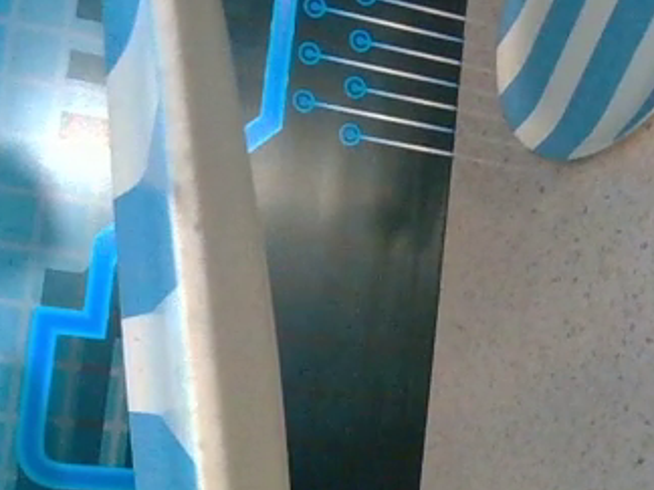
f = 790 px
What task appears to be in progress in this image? The task cannot be determined from this view alone.
How far is the spot at pixel <362, 228> away from the point at pixel <192, 202>? (in mm) Answer in a sentence. Between the spot at pixel <362, 228> and the point at pixel <192, 202>, the distance is 534 millimetres.
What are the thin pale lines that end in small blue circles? A circuit-like graphic pattern
Tell me by how much the spot at pixel <95, 247> is farther from the camera than the spot at pixel <208, 361>. (in mm) Answer in a sentence. Relative to the spot at pixel <208, 361>, the spot at pixel <95, 247> is further back by 467 millimetres.
Depth estimate for the point at pixel <192, 202>, please. (in mm) Answer in a sentence. The point at pixel <192, 202> is at a depth of 61 millimetres.
Can you measure the spot at pixel <95, 247> to the spot at pixel <487, 341>? (in mm) Answer in a sentence. The Euclidean distance from the spot at pixel <95, 247> to the spot at pixel <487, 341> measures 273 millimetres.
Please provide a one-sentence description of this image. The image is a close-up of a long beige form with a blue-and-white side, a dark glossy strip bearing bright blue graphics, a pale speckled surface, and a rounded striped item at the upper right.
